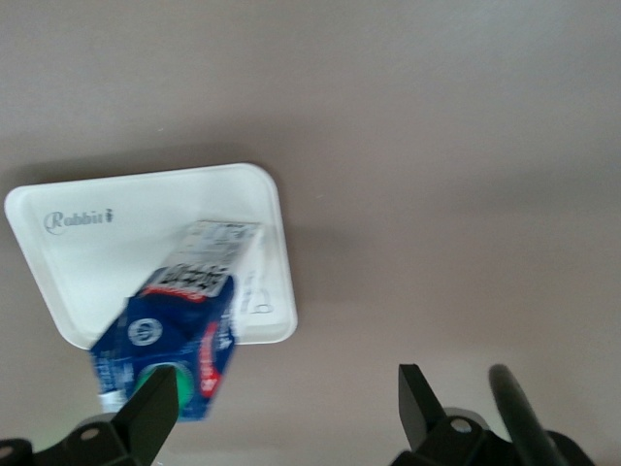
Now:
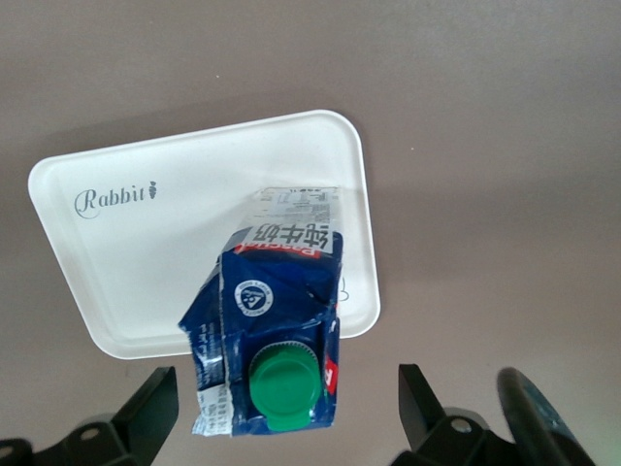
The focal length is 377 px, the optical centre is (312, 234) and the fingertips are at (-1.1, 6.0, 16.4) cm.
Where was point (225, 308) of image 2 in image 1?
[122, 339]
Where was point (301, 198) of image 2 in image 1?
[223, 235]
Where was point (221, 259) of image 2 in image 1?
[128, 301]
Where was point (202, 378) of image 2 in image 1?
[105, 385]
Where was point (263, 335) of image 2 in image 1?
[148, 359]
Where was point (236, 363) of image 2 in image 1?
[126, 377]
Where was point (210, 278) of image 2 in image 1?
[120, 313]
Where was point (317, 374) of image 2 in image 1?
[192, 384]
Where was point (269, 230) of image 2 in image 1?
[178, 272]
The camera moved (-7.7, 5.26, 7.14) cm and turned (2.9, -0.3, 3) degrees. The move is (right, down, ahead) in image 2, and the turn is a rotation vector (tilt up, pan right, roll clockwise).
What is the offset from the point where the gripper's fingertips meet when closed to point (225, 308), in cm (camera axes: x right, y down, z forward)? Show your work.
In image 1: (122, 339)
Lens distortion: small
Corrected for the turn = (122, 339) rotated by (-2.9, 0.3, -3) degrees = (128, 370)
Shift in x = 128 - 225 = -97 px
Pixels from centre = 128 - 312 = -184 px
Depth = (focal length * move right - pixels from centre * move ahead) / shift = (377 * (-7.7) - (-184) * 7.14) / (-97) = (-2902.9 - (-1313.76)) / (-97) = -1589.14 / (-97) = 16.4 cm
Right of the camera = (x - centre x) * depth / focal length = (225 - 312) * 16.4 / 377 = -3.8 cm
Down from the camera = (y - centre y) * depth / focal length = (308 - 234) * 16.4 / 377 = 3.2 cm
Offset = (right, down, depth) - fingertips = (-3.8, 3.2, 16.4) - (-1.1, 6.0, 16.4) = (-2.7, -2.8, 0.0) cm
Between the fingers? no
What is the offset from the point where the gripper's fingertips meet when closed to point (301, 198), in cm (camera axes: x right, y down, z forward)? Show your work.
In image 1: (223, 235)
Lens distortion: small
Corrected for the turn = (223, 235) rotated by (-2.9, 0.3, -3) degrees = (226, 259)
Shift in x = 226 - 301 = -75 px
Pixels from centre = 226 - 312 = -86 px
Depth = (focal length * move right - pixels from centre * move ahead) / shift = (377 * (-7.7) - (-86) * 7.14) / (-75) = (-2902.9 - (-614.04)) / (-75) = -2288.86 / (-75) = 30.5 cm
Right of the camera = (x - centre x) * depth / focal length = (301 - 312) * 30.5 / 377 = -0.9 cm
Down from the camera = (y - centre y) * depth / focal length = (198 - 234) * 30.5 / 377 = -2.9 cm
Offset = (right, down, depth) - fingertips = (-0.9, -2.9, 30.5) - (-1.1, 6.0, 16.4) = (0.2, -8.9, 14.1) cm
Between the fingers? no
